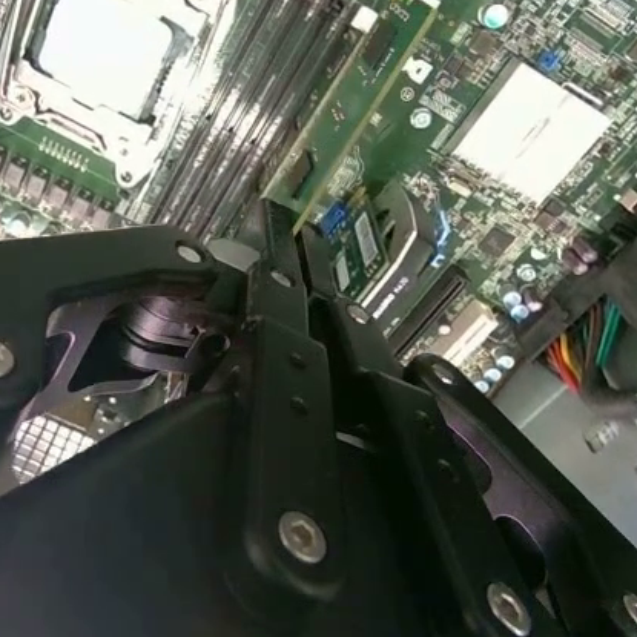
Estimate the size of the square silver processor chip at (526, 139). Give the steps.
Real size ≈ 4.0 cm
Edge pixels: (498, 182), (561, 88)
Apparent size = √((561 - 498)² + (182 - 88)²) = 113 px
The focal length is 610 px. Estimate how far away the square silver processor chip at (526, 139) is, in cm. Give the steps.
Distance from the camera = focal length × real size / apparent size = 610 × 4.0 / 113 = 21.6 cm
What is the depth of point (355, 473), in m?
0.090
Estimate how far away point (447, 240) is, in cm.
26.5
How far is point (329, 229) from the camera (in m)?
0.259
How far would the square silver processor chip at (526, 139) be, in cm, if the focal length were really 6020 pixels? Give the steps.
Distance from the camera = focal length × real size / apparent size = 6020 × 4.0 / 113 = 213.1 cm
